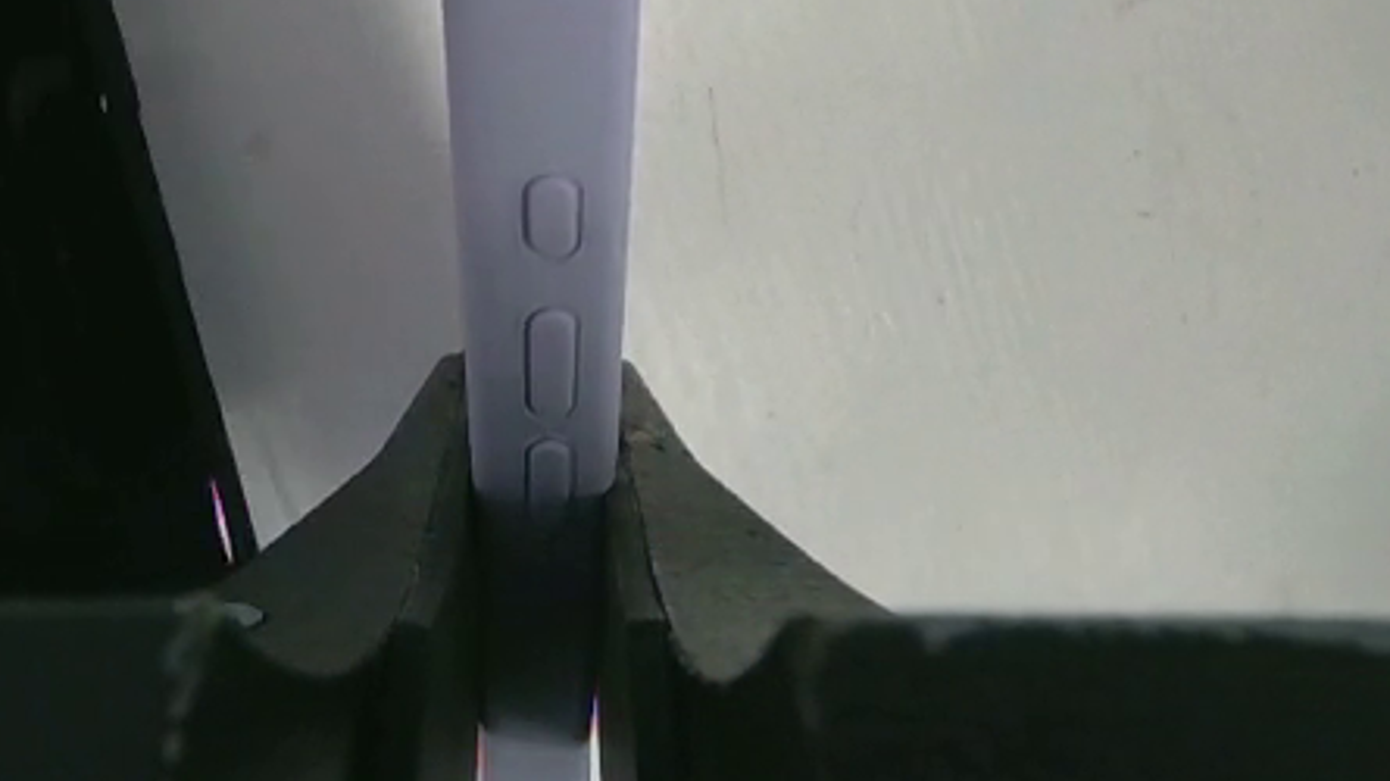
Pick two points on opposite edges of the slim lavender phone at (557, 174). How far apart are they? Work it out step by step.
Physical span ≈ 1.2 cm
Opposite edges: (454, 174), (629, 174)
Span in the image = 629 - 454 = 175 px
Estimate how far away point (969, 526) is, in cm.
24.8
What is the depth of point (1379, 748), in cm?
3.2
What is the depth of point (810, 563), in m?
0.086
